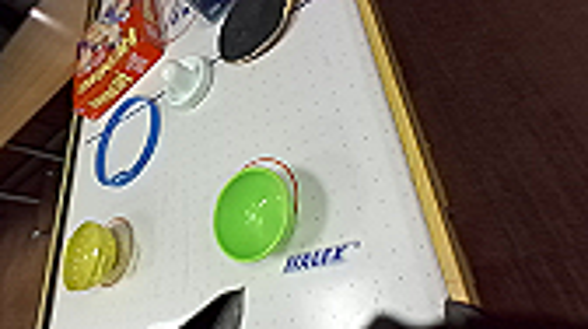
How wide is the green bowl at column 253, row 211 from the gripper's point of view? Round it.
11 cm
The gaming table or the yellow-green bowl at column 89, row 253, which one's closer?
the gaming table
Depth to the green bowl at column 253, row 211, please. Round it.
41 cm
